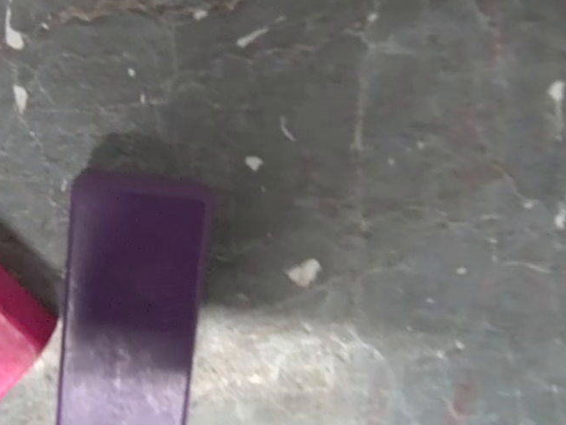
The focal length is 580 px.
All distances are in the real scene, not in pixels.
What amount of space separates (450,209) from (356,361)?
0.041 metres

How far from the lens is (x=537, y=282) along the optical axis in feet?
0.497

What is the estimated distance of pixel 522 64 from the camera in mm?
138

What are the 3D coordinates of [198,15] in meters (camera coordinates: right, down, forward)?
(-0.019, -0.041, 0.125)

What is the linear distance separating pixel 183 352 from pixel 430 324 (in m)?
0.060

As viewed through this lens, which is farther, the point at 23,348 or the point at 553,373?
the point at 553,373

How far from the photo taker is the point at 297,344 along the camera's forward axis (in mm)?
147

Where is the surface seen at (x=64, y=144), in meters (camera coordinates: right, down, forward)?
(-0.051, -0.015, 0.127)

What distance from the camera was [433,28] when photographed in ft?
0.438

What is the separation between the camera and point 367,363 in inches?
5.93

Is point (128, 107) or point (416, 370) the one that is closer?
point (128, 107)

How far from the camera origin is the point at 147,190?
0.119 metres

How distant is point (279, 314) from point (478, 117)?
61 mm

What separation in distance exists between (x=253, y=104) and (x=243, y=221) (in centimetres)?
2.6

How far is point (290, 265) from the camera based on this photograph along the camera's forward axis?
0.142 metres

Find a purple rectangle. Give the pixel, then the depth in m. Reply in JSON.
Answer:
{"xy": [134, 315], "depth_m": 0.125}

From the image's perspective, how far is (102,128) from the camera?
12.7 centimetres
